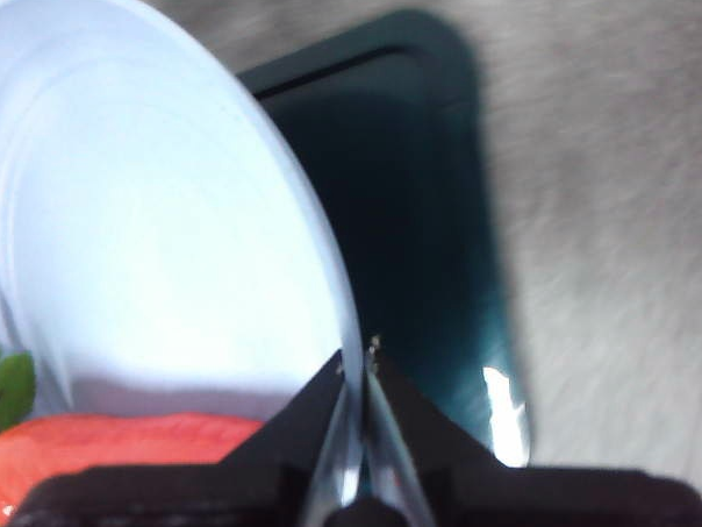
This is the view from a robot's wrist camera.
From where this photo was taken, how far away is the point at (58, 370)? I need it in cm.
21.3 cm.
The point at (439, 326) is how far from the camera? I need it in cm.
17.8 cm.
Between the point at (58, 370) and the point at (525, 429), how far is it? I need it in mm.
179 mm.
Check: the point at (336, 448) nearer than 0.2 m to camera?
Yes.
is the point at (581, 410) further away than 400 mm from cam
No.
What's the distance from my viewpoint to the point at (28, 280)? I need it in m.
0.210 m.
